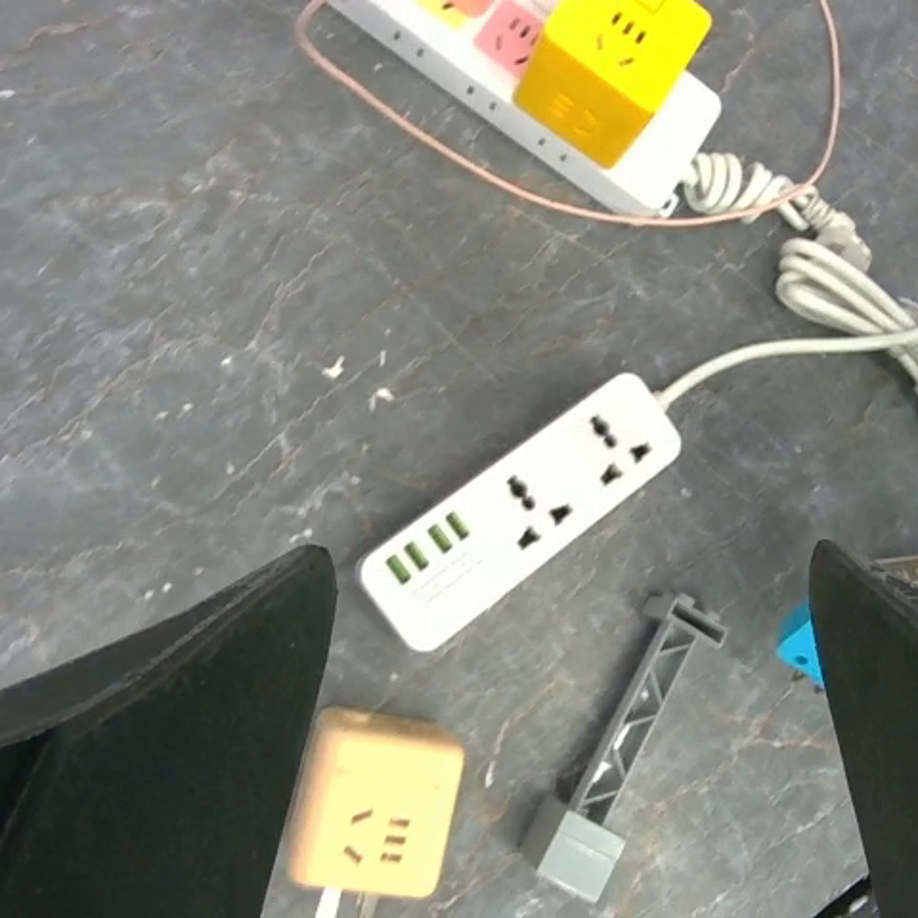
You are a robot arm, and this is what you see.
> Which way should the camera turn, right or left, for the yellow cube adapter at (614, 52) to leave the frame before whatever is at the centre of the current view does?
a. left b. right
a
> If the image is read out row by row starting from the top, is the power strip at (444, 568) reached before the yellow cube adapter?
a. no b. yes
a
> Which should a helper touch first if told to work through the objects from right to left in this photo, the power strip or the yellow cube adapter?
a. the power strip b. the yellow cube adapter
b
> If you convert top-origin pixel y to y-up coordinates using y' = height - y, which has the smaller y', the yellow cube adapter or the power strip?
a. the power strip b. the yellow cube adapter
a
